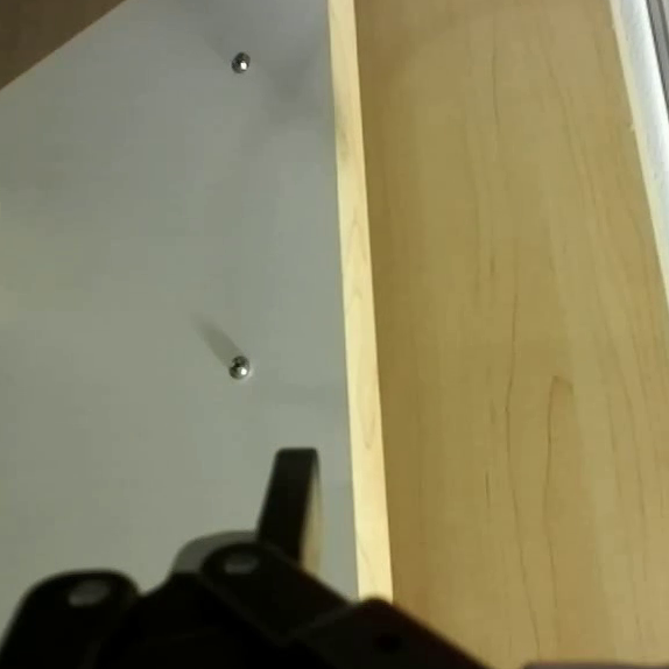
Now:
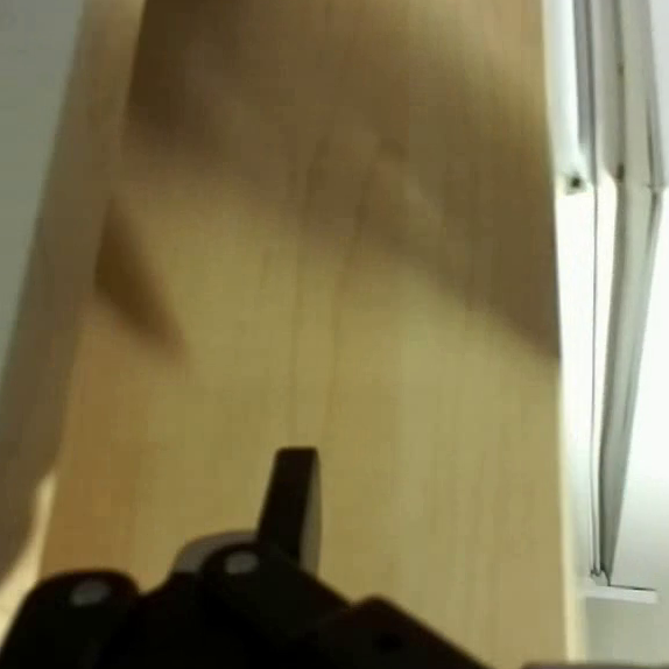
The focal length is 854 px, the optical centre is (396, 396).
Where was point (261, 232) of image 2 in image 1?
[477, 460]
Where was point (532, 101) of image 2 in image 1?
[663, 335]
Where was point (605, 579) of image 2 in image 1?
out of view
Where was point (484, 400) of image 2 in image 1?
[664, 584]
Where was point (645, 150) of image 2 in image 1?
out of view
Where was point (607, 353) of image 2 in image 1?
out of view
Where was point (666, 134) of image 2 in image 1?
out of view
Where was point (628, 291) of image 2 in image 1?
out of view
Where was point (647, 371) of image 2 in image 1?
out of view
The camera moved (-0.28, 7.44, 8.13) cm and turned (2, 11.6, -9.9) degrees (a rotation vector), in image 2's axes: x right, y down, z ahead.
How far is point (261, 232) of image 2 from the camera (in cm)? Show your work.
Match in image 1: (477, 460)
Lens distortion: small
Without the rotation = (477, 460) rotated by (-2, -11.6, 9.9) degrees = (289, 488)
Parallax in y = 488 - 232 = 256 px
Pixels from centre = 488 - 396 = 92 px
Depth = (focal length · move down - pixels from centre · move ahead) / parallax = (854 · 7.44 - 92 · 8.13) / 256 = (6353.76 - 747.96) / 256 = 5605.8 / 256 = 21.9 cm
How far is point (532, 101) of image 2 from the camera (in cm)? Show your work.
Match in image 1: (663, 335)
Lens distortion: small
Without the rotation = (663, 335) rotated by (-2, -11.6, 9.9) degrees = (486, 397)
Parallax in y = 397 - 101 = 296 px
Pixels from centre = 397 - 396 = 1 px
Depth = (focal length · move down - pixels from centre · move ahead) / parallax = (854 · 7.44 - 1 · 8.13) / 296 = (6353.76 - 8.13) / 296 = 6345.63 / 296 = 21.4 cm
